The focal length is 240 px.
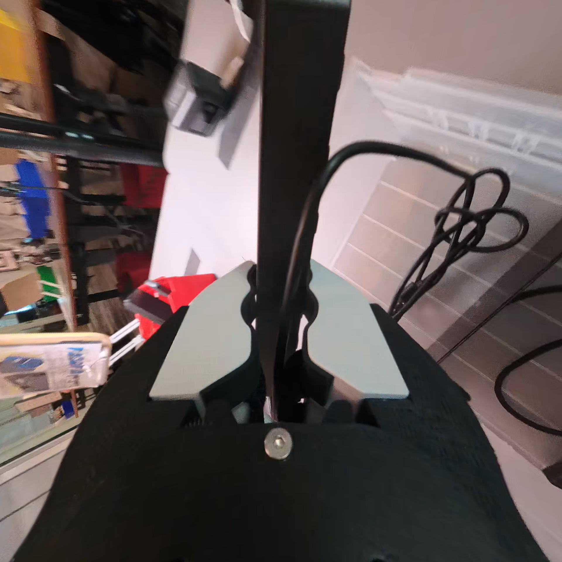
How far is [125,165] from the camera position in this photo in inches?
69.43

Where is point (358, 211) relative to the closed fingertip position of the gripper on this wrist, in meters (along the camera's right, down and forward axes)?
(0.085, -0.066, 0.111)

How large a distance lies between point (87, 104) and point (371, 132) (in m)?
2.207

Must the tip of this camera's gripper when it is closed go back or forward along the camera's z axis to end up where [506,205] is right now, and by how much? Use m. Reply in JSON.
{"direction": "forward", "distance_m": 0.037}

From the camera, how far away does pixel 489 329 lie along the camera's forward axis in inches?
7.95

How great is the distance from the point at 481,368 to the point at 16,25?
6.361ft

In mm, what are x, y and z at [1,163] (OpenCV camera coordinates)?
(-1428, -600, 1204)

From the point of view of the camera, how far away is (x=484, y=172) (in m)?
0.170

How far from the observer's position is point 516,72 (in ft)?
0.539

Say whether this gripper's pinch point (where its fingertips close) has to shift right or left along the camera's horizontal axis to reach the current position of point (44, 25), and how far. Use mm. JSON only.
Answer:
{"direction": "left", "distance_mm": 1099}

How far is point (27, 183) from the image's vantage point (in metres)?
1.381

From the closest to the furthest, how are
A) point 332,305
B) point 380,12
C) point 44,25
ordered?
point 332,305 → point 380,12 → point 44,25

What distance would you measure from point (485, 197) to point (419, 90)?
0.109m

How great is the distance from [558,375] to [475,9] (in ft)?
0.912

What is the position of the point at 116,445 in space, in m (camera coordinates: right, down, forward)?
(-0.037, 0.037, 0.053)

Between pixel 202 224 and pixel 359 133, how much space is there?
1.055 ft

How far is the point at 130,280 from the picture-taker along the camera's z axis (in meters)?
2.371

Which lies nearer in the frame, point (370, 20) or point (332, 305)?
point (332, 305)

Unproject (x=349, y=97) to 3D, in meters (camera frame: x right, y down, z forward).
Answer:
(0.069, -0.184, 0.236)

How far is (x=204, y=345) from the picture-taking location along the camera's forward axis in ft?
0.251

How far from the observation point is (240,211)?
0.377 metres

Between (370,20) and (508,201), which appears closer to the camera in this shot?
(508,201)

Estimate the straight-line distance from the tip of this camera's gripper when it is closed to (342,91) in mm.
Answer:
216

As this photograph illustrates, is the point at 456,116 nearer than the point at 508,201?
Yes

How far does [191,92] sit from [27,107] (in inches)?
62.45

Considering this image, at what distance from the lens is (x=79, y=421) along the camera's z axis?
4.141 meters

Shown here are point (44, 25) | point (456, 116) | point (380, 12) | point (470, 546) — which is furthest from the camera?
point (44, 25)
